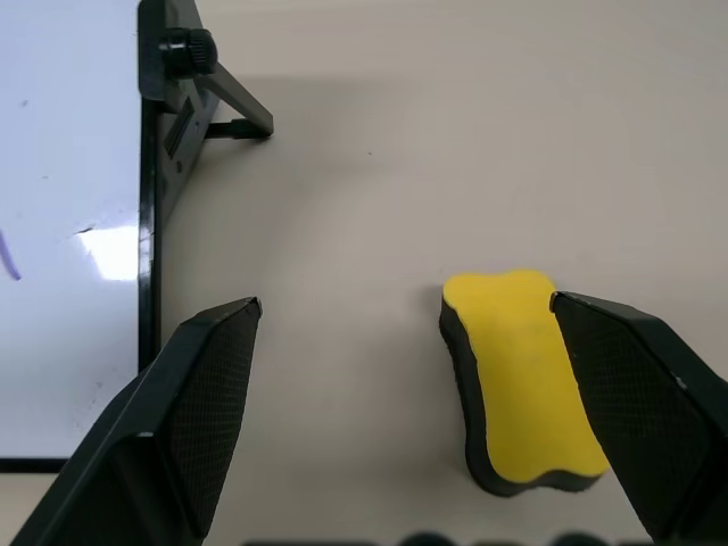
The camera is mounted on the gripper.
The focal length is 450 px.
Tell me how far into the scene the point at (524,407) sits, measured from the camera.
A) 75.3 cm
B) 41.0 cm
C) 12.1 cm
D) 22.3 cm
C)

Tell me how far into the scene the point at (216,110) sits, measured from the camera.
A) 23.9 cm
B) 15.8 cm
A)

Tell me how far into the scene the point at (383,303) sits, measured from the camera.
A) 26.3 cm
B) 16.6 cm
B)

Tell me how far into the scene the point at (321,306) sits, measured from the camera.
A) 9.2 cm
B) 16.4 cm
B)

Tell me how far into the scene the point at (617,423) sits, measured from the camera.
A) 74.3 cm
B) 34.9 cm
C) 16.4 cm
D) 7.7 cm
D)

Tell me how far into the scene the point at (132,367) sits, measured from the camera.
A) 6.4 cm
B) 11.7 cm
B)

